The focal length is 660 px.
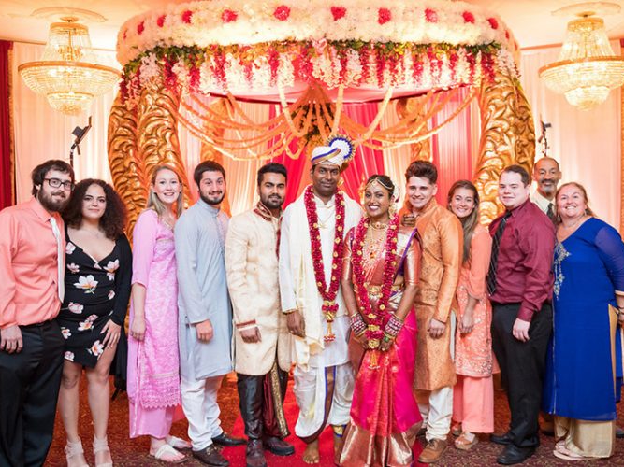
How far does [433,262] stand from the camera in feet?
11.9

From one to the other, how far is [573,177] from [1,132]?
7510 mm

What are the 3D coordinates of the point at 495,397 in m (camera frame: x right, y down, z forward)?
(1.32, 1.18, 4.77)

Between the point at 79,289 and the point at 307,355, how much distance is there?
120cm

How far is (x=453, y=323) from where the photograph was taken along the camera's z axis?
3791mm

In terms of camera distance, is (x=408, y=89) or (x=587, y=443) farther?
(x=408, y=89)

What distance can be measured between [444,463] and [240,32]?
12.1 ft

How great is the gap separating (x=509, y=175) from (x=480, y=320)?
2.72ft

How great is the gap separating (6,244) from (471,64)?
13.8ft

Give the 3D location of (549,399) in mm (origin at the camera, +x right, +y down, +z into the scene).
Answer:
(1302, 910, 3634)

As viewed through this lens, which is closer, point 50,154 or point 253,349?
point 253,349

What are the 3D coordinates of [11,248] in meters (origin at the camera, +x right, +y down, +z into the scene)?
(-1.37, 0.07, 3.04)

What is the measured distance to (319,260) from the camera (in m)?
3.46

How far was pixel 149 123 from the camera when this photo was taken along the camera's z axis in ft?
19.2

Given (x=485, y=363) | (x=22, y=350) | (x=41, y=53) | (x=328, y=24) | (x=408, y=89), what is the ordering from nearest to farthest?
(x=22, y=350) < (x=485, y=363) < (x=328, y=24) < (x=408, y=89) < (x=41, y=53)

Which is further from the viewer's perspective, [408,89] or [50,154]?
[50,154]

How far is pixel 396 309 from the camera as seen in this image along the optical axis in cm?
341

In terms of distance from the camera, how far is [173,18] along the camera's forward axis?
553 cm

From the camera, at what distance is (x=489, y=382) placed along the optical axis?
377 centimetres

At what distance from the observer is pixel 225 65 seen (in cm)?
560

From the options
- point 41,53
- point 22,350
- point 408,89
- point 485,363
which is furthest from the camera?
point 41,53

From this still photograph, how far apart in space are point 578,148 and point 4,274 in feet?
25.9

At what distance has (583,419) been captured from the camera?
353 centimetres
